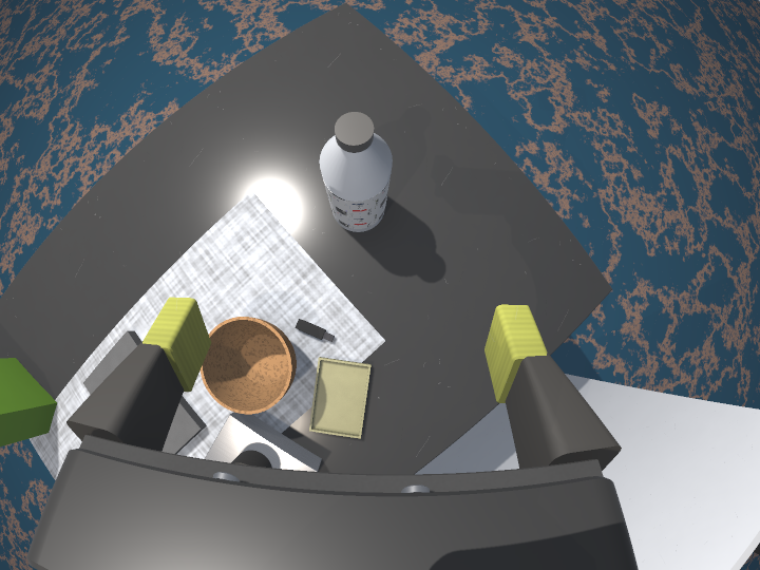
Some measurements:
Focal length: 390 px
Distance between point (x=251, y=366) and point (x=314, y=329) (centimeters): 9
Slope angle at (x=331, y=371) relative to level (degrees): 0
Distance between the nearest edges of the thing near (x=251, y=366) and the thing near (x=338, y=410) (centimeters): 3
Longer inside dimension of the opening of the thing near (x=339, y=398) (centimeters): 8
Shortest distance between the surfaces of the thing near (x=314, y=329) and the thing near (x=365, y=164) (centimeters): 12
